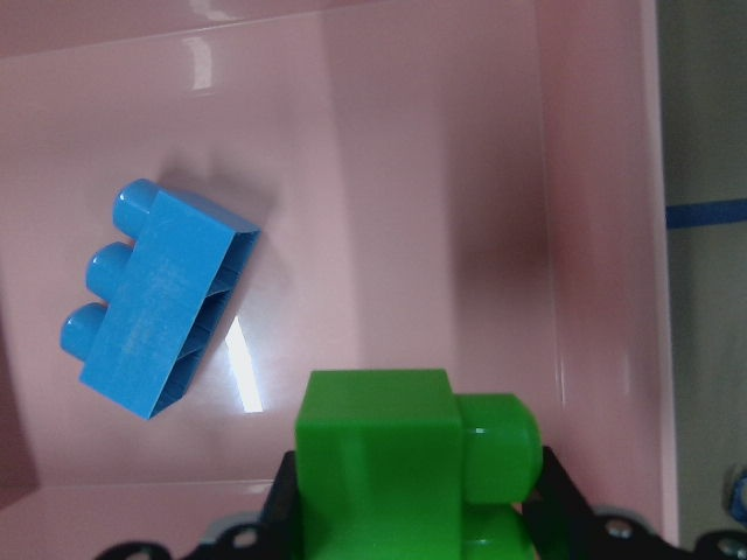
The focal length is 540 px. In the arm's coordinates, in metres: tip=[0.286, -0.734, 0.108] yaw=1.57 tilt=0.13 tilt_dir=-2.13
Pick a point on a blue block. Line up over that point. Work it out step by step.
Blue block: pixel (167, 286)
Spot straight below the gripper: (415, 475)
Offset right in the picture ≈ -0.108 m
Offset up in the picture ≈ 0.054 m
Picture right, in the arm's axes = (cos(yaw), sin(yaw)) = (cos(1.57), sin(1.57)) = (0.001, 1.000)
Picture up, in the arm's axes = (-sin(yaw), cos(yaw)) = (-1.000, 0.001)
Move = offset right × picture right + offset up × picture up = -0.108 × (0.001, 1.000) + 0.054 × (-1.000, 0.001) = (-0.054, -0.108) m
New position = tip + move = (0.286, -0.734) + (-0.054, -0.108) = (0.232, -0.842) m
Length of the move = √((-0.054)² + (-0.108)²) = 0.121 m
Lined up before the move (within 0.02 m)? 0.121 ≥ 0.02, so no
